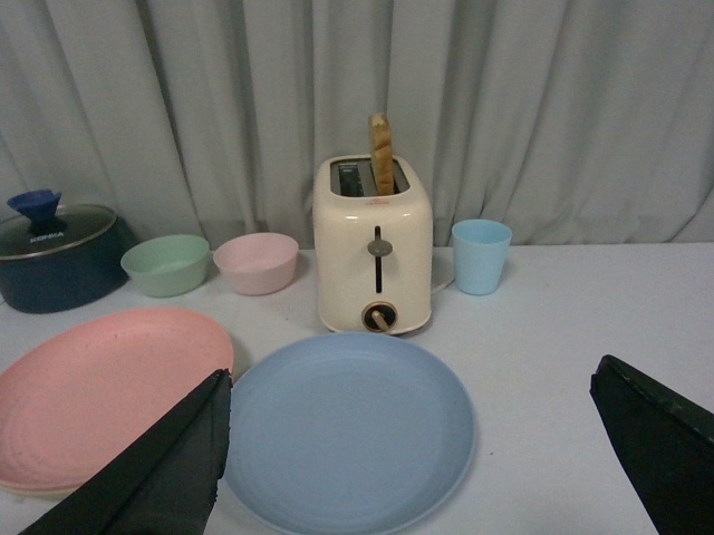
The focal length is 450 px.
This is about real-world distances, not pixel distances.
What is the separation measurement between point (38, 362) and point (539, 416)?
0.53 m

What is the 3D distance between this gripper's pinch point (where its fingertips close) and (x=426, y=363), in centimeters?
36.9

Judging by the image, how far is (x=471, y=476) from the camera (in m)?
0.37

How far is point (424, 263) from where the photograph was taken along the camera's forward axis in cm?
48.3

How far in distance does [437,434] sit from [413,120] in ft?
1.27

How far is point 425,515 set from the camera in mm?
320

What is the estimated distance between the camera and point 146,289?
2.006 ft

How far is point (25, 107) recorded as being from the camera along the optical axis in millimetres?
598

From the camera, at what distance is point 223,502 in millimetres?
354

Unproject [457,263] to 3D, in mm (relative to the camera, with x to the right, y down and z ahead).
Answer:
(133, -12, 591)

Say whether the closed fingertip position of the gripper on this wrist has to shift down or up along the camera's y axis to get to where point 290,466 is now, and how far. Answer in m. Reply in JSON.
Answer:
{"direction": "down", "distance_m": 0.141}

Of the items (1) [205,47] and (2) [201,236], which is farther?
(2) [201,236]

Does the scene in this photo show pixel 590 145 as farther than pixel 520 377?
Yes

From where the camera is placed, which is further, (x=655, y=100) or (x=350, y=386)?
(x=655, y=100)

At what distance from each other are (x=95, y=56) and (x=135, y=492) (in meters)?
0.64

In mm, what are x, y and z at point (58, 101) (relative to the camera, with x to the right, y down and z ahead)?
(-397, -228, 585)

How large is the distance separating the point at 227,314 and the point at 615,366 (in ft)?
1.77

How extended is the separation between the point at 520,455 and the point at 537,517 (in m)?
0.06

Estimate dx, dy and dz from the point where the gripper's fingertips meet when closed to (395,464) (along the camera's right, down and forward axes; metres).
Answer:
(0.024, 0.139, 0.274)

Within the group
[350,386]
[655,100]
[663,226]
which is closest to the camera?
[350,386]

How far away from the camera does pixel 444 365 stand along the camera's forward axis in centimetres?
44.6

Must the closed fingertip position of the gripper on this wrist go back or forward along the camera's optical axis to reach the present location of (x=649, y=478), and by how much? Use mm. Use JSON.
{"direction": "back", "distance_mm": 18}

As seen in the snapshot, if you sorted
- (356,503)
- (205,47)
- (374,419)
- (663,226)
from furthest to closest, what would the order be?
(663,226)
(205,47)
(374,419)
(356,503)

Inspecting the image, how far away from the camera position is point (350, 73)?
0.56 meters

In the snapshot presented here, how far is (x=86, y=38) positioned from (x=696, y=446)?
680mm

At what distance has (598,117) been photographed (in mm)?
591

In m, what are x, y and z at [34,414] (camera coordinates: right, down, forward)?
(-0.318, 0.139, 0.433)
